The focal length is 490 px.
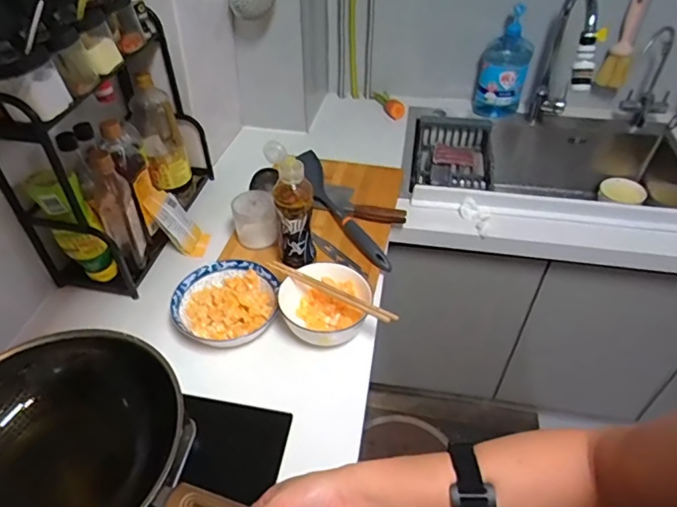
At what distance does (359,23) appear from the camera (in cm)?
132.1

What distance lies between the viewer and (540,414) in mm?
1512

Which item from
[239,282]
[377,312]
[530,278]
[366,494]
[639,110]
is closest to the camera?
[366,494]

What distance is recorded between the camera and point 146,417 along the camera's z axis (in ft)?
1.917

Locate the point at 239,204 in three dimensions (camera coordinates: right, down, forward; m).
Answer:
(-0.185, -0.092, 0.916)

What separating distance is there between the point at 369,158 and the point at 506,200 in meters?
0.505

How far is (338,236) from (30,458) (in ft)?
2.031

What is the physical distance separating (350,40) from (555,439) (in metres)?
1.199

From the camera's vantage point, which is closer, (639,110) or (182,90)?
(182,90)

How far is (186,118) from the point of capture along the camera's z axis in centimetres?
103.4

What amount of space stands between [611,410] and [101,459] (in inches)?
53.23

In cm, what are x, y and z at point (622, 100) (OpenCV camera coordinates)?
(73.7, -40.0, 132.9)

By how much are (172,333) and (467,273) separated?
0.666m

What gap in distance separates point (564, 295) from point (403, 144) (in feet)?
1.791

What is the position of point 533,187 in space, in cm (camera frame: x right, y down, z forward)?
(55.4, -18.9, 144.0)

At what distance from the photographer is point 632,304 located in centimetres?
112.7

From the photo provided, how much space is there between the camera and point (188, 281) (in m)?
0.848

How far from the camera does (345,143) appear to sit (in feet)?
4.821

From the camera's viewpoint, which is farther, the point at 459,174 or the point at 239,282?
the point at 459,174

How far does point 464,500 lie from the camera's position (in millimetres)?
412

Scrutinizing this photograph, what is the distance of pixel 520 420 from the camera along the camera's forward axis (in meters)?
1.529

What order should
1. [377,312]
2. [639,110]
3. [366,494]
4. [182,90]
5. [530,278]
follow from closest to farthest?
1. [366,494]
2. [377,312]
3. [182,90]
4. [530,278]
5. [639,110]
